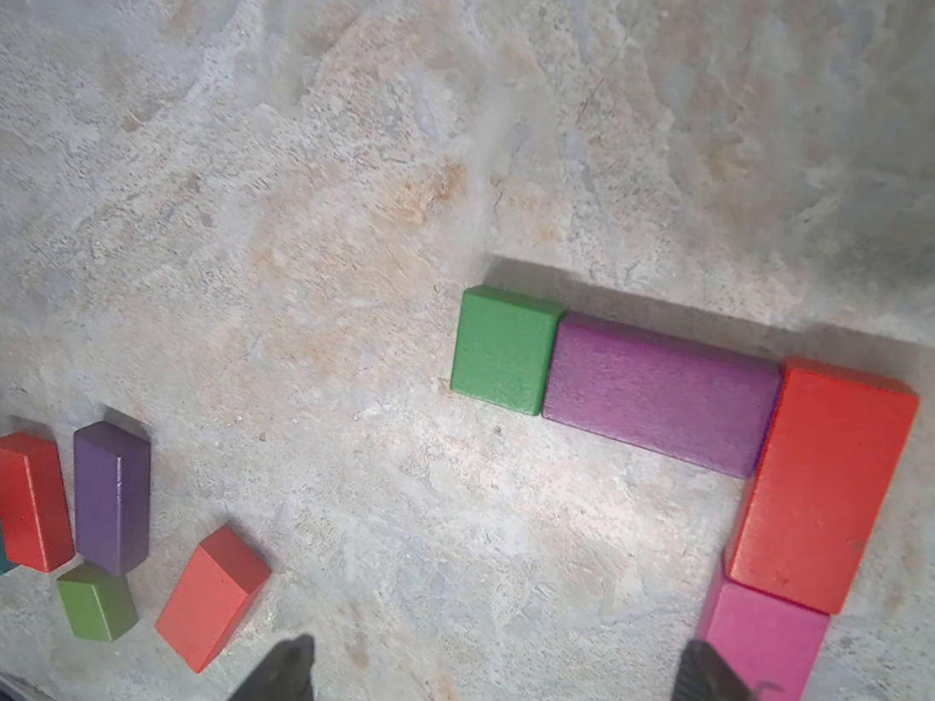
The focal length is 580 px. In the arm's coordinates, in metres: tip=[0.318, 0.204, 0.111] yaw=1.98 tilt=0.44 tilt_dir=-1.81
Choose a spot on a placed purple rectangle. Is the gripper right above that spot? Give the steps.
Placed purple rectangle: pixel (660, 394)
Spot straight below the gripper: (603, 437)
Gap right in the picture ≈ 0.019 m
Gap up in the picture ≈ 0.020 m
Picture right, in the arm's axes = (cos(yaw), sin(yaw)) = (cos(1.98), sin(1.98)) = (-0.398, 0.917)
Picture up, in the arm's axes = (-sin(yaw), cos(yaw)) = (-0.917, -0.398)
Move = gap right × picture right + gap up × picture up = 0.019 × (-0.398, 0.917) + 0.020 × (-0.917, -0.398) = (-0.026, 0.009) m
Target = tip + move = (0.318, 0.204) + (-0.026, 0.009) = (0.292, 0.213) m
Length of the move = √((-0.026)² + 0.009²) = 0.028 m
Lined up (within 0.02 m)? 0.028 ≥ 0.02, so no
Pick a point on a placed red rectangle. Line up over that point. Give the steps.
Placed red rectangle: pixel (823, 484)
Spot straight below the gripper: (603, 437)
Gap right in the picture ≈ 0.061 m
Gap up in the picture ≈ 0.002 m
Picture right, in the arm's axes = (cos(yaw), sin(yaw)) = (cos(1.98), sin(1.98)) = (-0.398, 0.917)
Picture up, in the arm's axes = (-sin(yaw), cos(yaw)) = (-0.917, -0.398)
Move = gap right × picture right + gap up × picture up = 0.061 × (-0.398, 0.917) + 0.002 × (-0.917, -0.398) = (-0.026, 0.055) m
Target = tip + move = (0.318, 0.204) + (-0.026, 0.055) = (0.292, 0.259) m
Length of the move = √((-0.026)² + 0.055²) = 0.061 m
Lined up before moving (within 0.02 m)? 0.061 ≥ 0.02, so no
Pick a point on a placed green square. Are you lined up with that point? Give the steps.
Placed green square: pixel (506, 347)
Spot straight below the gripper: (603, 437)
Gap right in the picture ≈ -0.028 m
Gap up in the picture ≈ 0.029 m
Picture right, in the arm's axes = (cos(yaw), sin(yaw)) = (cos(1.98), sin(1.98)) = (-0.398, 0.917)
Picture up, in the arm's axes = (-sin(yaw), cos(yaw)) = (-0.917, -0.398)
Move = gap right × picture right + gap up × picture up = -0.028 × (-0.398, 0.917) + 0.029 × (-0.917, -0.398) = (-0.015, -0.037) m
Target = tip + move = (0.318, 0.204) + (-0.015, -0.037) = (0.303, 0.167) m
Length of the move = √((-0.015)² + (-0.037)²) = 0.040 m
Lined up (within 0.02 m)? 0.040 ≥ 0.02, so no
